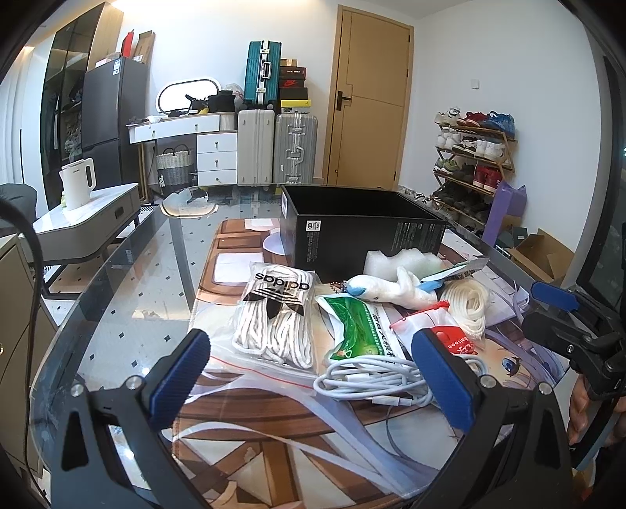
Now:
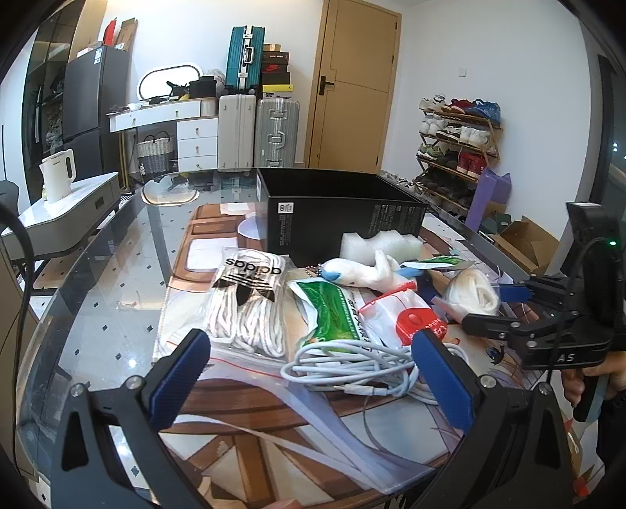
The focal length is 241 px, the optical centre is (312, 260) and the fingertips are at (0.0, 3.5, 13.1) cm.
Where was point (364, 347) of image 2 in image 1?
[390, 361]
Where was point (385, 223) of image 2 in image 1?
[406, 240]
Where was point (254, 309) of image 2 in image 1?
[284, 322]
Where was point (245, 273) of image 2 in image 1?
[274, 288]
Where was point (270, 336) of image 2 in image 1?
[299, 348]
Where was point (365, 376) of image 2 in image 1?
[394, 389]
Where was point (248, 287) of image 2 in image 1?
[277, 301]
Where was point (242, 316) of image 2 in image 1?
[273, 329]
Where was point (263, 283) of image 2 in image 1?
[292, 297]
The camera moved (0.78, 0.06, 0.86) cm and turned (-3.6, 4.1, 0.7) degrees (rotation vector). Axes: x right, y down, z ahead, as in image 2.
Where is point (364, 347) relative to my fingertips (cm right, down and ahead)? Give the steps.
Match in image 1: (390, 361)
Lens distortion: too large to triangulate
Depth by eye ≈ 13.5 cm
Right of the camera ≈ 3.2 cm
Down from the camera ≈ 5.2 cm
Offset = (right, down, depth) - fingertips = (3.2, 5.2, 13.5) - (0.0, 3.5, 13.1) = (3.2, 1.7, 0.4) cm
Would closing now pinch that exact spot? maybe
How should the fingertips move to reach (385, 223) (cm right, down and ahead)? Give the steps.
Match in image 1: (406, 240)
Lens distortion: small
Without the rotation = (406, 240) rotated by (3.6, -4.1, -0.7) degrees = (387, 224)
Disparity in x = 387 - 385 = 2 px, too small to triangulate
Depth by eye ≈ 24.1 cm
Right of the camera ≈ 7.6 cm
Down from the camera ≈ -3.9 cm
Offset = (right, down, depth) - fingertips = (7.6, -3.9, 24.1) - (0.0, 3.5, 13.1) = (7.6, -7.4, 11.0) cm
Would closing now pinch that exact spot? no
